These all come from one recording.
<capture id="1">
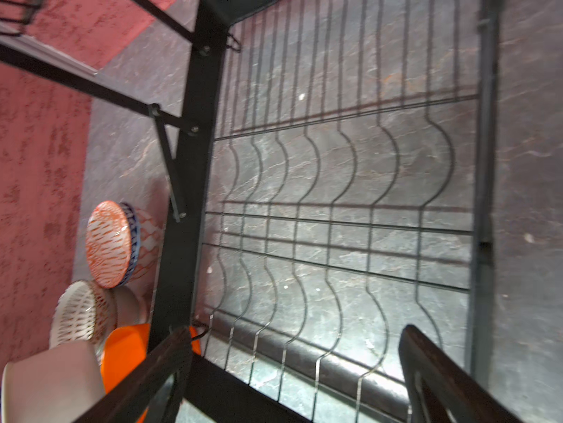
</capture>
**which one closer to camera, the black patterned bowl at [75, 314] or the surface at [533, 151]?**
the surface at [533, 151]

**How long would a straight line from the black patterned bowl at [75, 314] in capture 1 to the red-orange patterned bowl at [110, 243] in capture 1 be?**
0.11 m

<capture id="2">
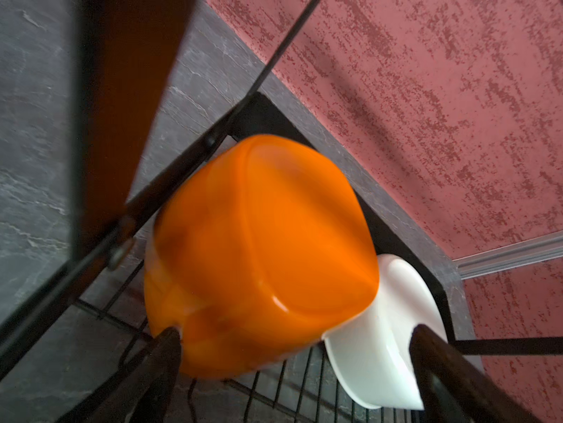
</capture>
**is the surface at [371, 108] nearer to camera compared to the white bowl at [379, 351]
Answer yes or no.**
no

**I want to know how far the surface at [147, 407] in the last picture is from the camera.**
0.09 m

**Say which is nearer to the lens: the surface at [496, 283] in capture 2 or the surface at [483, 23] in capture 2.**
the surface at [483, 23] in capture 2

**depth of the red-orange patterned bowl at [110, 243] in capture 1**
0.40 m

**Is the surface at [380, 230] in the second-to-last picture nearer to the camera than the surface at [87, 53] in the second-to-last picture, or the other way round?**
the surface at [380, 230] in the second-to-last picture

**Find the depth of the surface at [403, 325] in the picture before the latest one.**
0.19 m

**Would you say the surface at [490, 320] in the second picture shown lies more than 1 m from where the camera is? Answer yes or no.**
no

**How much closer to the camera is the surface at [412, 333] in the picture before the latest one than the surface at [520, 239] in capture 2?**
0.40 m

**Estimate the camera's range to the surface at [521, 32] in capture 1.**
0.16 m

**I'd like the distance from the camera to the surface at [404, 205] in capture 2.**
0.49 m

